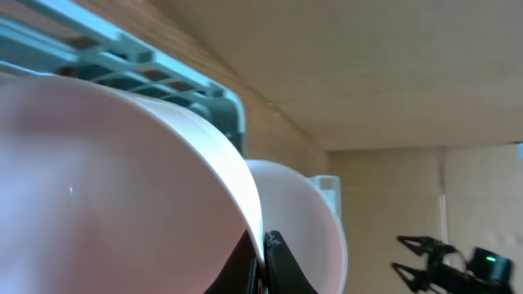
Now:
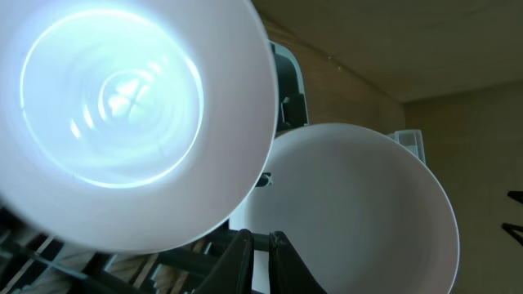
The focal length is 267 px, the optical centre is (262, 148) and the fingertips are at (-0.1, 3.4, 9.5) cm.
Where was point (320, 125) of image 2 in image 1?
[254, 161]
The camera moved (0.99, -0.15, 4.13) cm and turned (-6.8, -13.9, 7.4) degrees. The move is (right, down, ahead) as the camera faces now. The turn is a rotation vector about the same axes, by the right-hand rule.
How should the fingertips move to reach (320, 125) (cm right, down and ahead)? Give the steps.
In image 1: (254, 161)
Lens distortion: small
Corrected for the turn = (254, 161) rotated by (6.8, 13.9, -7.4) degrees = (319, 126)
Shift in x = 319 − 320 = -1 px, too small to triangulate
Depth by eye ≈ 21.6 cm
Right of the camera = (x − centre x) × depth ÷ focal length = (320 − 262) × 21.6 ÷ 267 = 4.7 cm
Down from the camera = (y − centre y) × depth ÷ focal length = (125 − 148) × 21.6 ÷ 267 = -1.9 cm
Offset = (right, down, depth) − fingertips = (4.7, -1.9, 21.6) − (-0.1, 3.4, 9.5) = (4.8, -5.3, 12.1) cm
Would the fingertips close on that exact spot? no
